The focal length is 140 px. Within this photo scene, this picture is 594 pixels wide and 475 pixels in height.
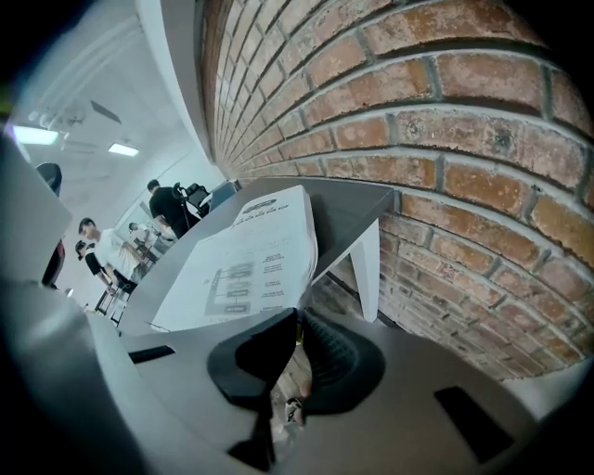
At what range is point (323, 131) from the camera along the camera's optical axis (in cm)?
23.7

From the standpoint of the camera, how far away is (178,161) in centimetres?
323.0

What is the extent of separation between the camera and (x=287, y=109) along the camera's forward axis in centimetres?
25.8

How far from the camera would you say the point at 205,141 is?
5.093ft

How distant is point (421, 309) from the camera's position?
1.030ft

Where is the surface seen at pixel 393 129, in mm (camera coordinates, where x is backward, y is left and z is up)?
(-138, -125, 147)

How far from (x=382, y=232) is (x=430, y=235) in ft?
0.358

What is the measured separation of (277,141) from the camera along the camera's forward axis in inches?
15.34

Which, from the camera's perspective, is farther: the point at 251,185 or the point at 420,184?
the point at 251,185

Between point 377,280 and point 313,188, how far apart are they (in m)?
0.323

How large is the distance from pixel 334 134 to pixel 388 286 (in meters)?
0.462

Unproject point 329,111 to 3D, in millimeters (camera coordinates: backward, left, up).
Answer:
(-193, -52, 224)

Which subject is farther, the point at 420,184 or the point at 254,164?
the point at 254,164

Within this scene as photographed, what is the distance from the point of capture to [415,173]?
0.154m

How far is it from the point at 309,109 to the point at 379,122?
150 millimetres

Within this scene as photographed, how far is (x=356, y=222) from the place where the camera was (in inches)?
6.95

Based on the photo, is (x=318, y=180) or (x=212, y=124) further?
(x=212, y=124)

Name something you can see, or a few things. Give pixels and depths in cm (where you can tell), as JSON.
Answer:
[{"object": "brick wall", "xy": [445, 121]}, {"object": "table", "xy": [348, 209], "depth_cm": 20.6}, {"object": "book", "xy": [246, 264]}]
